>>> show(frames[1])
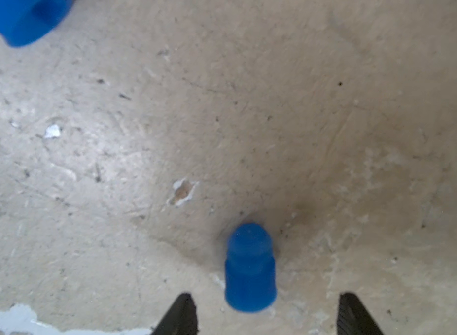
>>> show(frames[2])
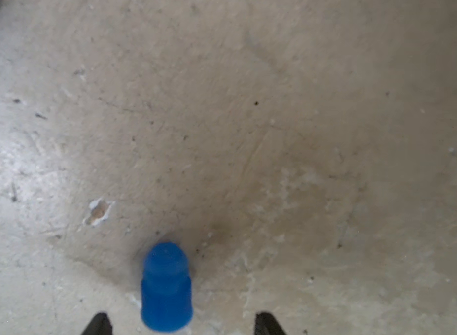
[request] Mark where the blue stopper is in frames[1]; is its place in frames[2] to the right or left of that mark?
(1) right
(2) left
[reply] 2
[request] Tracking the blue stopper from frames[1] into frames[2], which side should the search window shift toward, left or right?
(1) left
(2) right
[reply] 1
